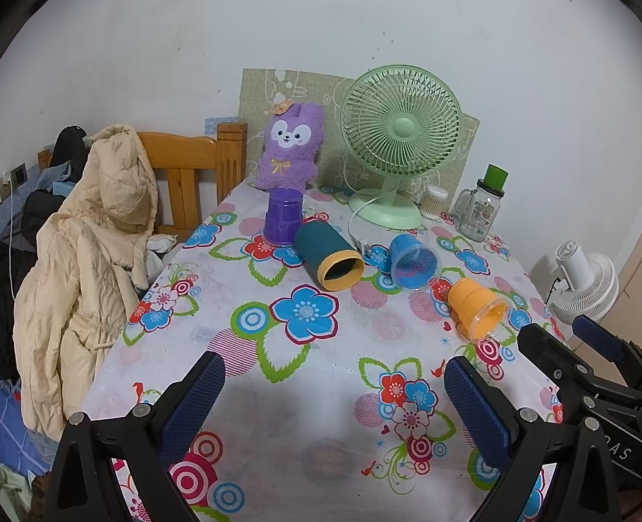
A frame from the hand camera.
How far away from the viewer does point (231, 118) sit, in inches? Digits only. 23.0
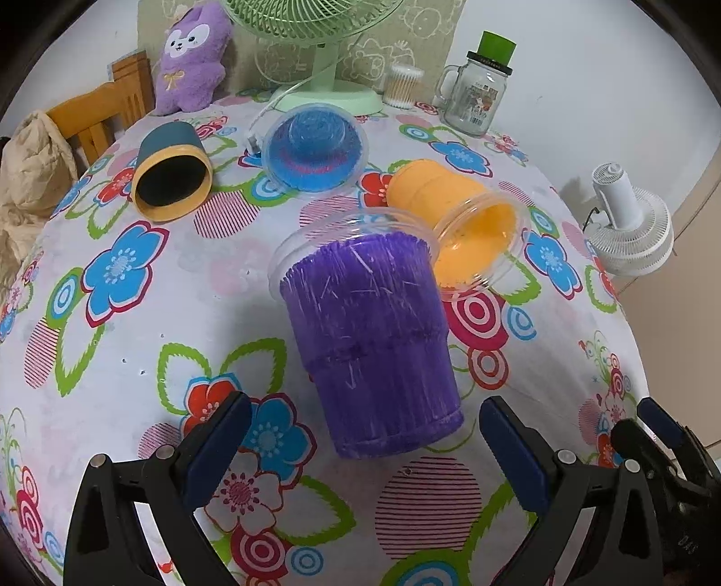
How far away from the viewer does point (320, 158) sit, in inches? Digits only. 8.4
